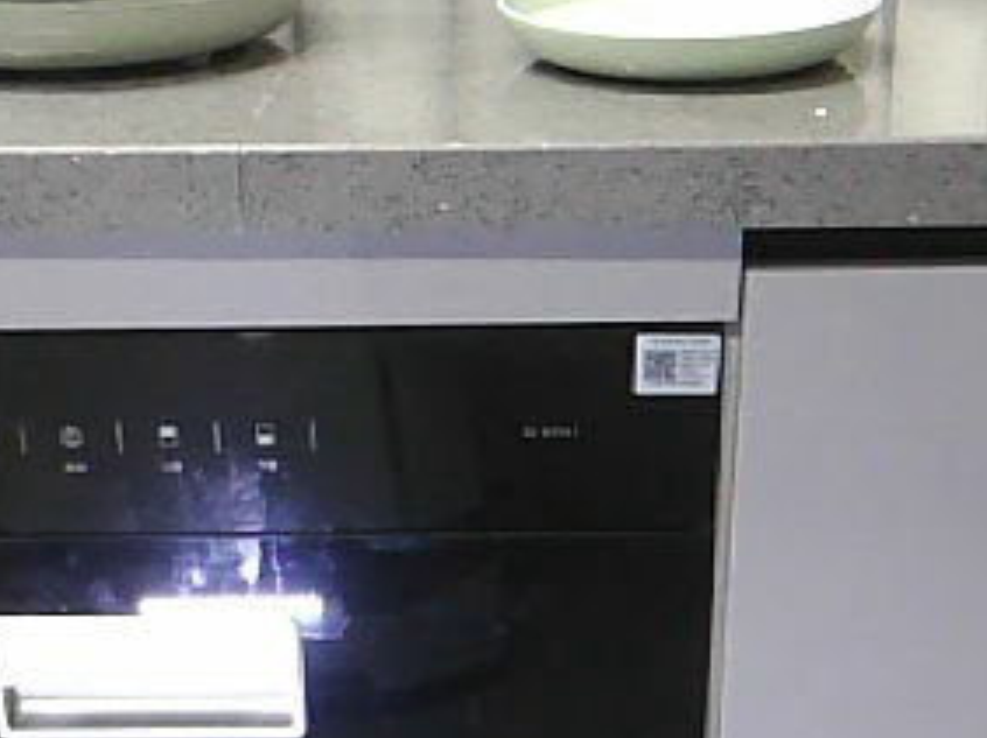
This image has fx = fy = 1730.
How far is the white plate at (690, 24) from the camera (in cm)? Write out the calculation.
Real size ≈ 17.9 cm
Endpoints: (512, 24), (862, 24)
Size in the image = 862 − 512 = 350 px
Distance from the camera = focal length × real size / size in the image = 1730 × 17.9 / 350 = 88.5 cm
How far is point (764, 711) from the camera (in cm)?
93.5
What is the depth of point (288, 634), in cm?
91.7
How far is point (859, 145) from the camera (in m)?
0.779
